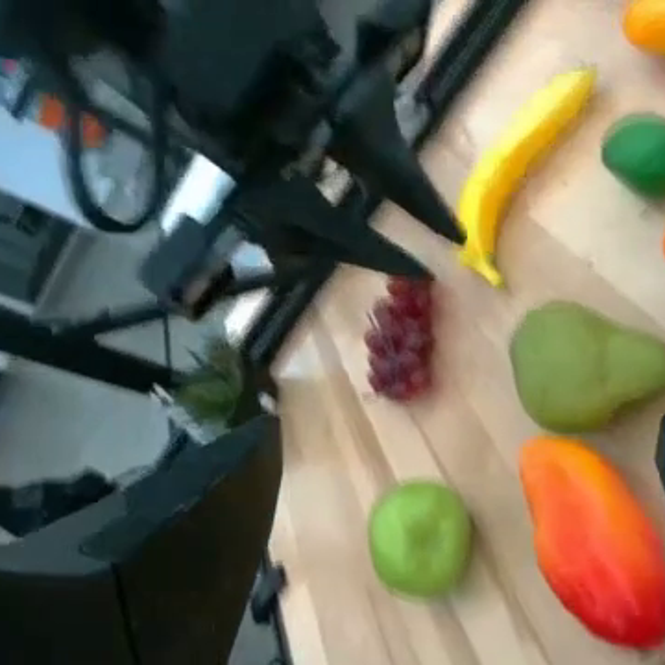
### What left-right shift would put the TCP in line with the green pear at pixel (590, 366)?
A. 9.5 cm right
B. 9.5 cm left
A. 9.5 cm right

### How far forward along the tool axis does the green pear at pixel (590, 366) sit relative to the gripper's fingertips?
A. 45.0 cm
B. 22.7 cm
B. 22.7 cm

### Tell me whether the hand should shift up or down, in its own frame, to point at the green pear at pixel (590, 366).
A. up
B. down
B. down

